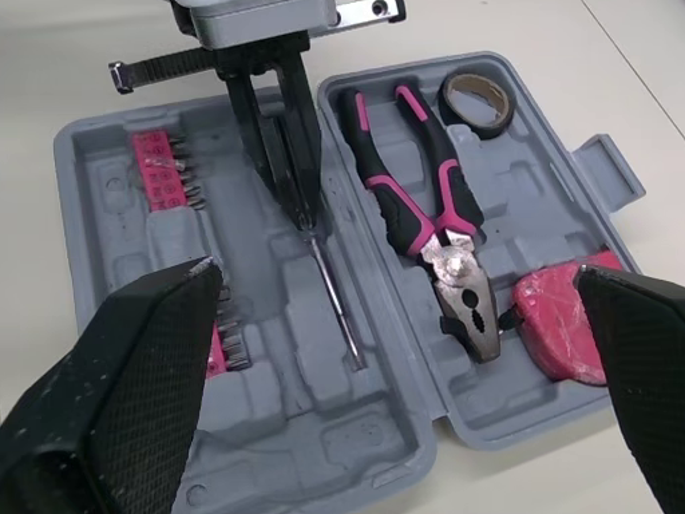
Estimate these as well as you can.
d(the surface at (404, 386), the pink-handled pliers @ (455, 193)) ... 10 centimetres
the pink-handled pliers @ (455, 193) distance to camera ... 26 centimetres
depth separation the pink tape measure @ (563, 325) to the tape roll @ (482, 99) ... 7 centimetres
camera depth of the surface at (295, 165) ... 23 centimetres
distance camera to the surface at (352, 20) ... 20 centimetres
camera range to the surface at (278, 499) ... 19 centimetres
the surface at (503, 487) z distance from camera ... 22 centimetres
